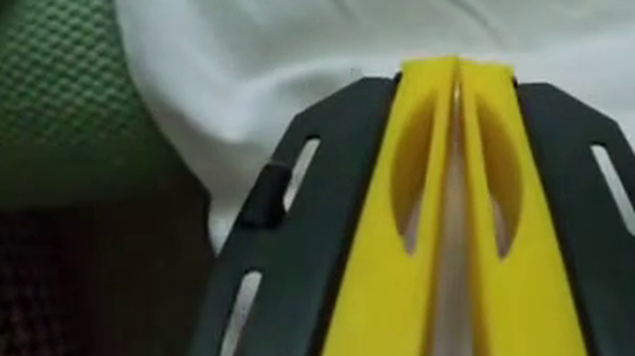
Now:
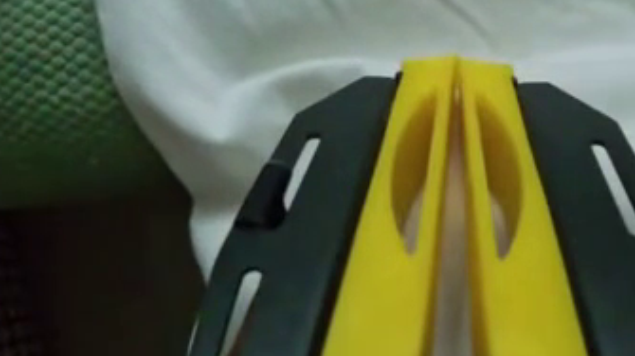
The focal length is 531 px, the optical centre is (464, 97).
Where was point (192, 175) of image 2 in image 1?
[209, 174]
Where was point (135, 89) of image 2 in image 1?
[154, 91]
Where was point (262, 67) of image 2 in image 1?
[274, 66]
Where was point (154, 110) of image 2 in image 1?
[173, 110]
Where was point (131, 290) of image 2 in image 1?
[165, 287]
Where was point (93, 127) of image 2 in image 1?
[117, 128]
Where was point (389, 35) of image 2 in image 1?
[397, 31]
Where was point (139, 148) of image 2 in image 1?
[160, 147]
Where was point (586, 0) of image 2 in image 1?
out of view
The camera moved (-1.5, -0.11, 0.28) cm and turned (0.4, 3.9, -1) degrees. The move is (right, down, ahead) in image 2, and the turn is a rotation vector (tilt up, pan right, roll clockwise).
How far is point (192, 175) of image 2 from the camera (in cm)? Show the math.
Same point in image 1: (209, 174)
Lens distortion: too large to triangulate
Depth ≈ 26.7 cm
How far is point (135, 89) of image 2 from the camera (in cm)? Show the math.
Same point in image 1: (154, 91)
Lens distortion: too large to triangulate
Depth ≈ 25.6 cm
